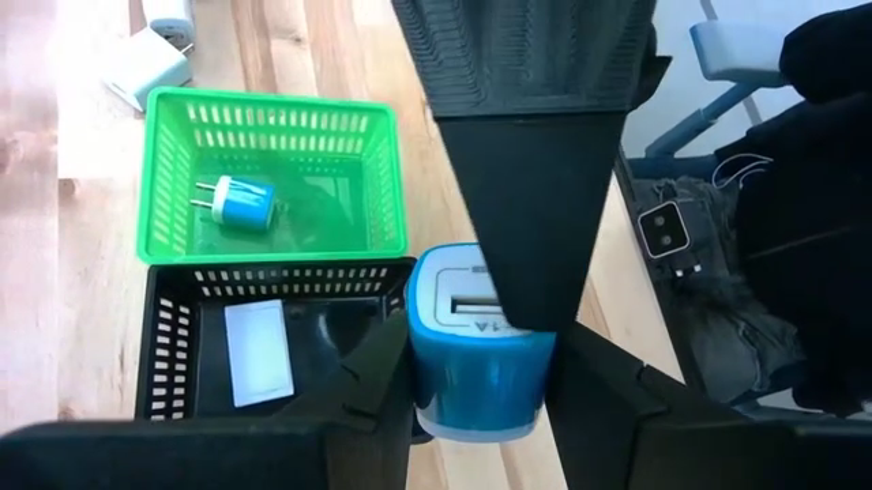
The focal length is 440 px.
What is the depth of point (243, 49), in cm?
35.5
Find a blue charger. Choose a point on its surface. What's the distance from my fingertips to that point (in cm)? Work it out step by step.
Where the fingertips would meet: pixel (480, 326), depth: about 11.0 cm
Blue charger: pixel (480, 366), depth: about 8.0 cm
Forward = object depth - fingertip depth = 8.0 - 11.0 = -3.0 cm
Right of the fingertips: about -0.3 cm
Down from the fingertips: about 0.2 cm
Straight-line distance = sqrt(forward^2 + right^2 + down^2) = sqrt((-3.0)^2 + (-0.3)^2 + 0.2^2) = 3.0 cm
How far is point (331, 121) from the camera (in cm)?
31.6
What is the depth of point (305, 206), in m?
0.333
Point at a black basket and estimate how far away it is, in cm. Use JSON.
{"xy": [173, 357], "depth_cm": 25.5}
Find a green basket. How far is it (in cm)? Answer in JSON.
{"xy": [273, 173], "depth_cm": 33.4}
